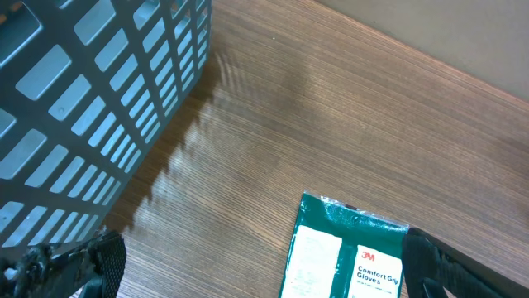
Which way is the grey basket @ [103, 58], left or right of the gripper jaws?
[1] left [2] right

1

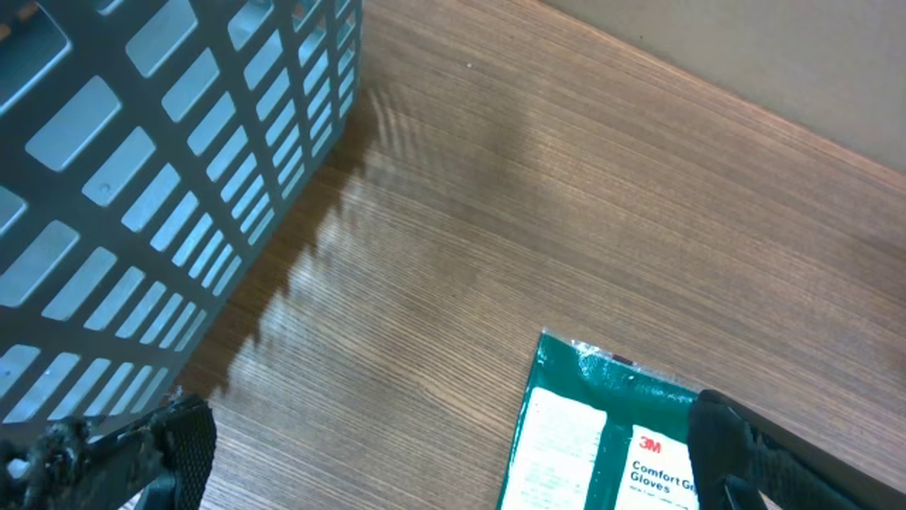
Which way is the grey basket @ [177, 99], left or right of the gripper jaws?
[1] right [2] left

2

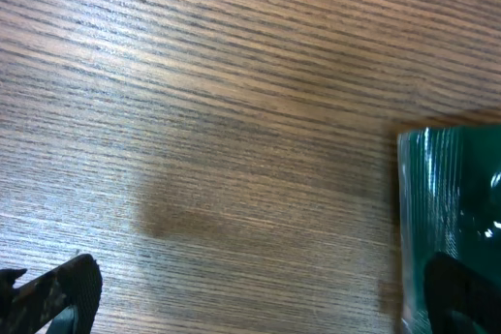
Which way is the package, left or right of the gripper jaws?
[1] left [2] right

2

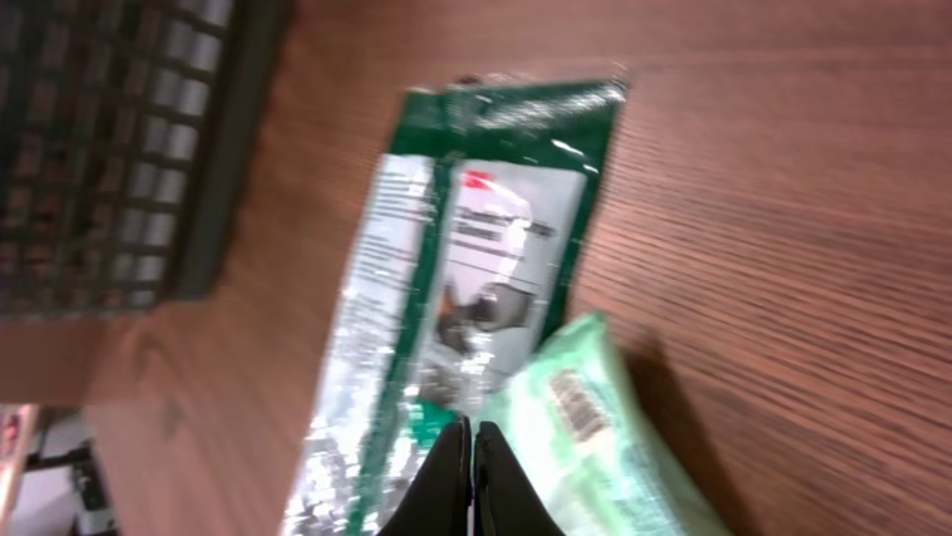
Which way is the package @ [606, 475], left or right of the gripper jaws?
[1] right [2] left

1

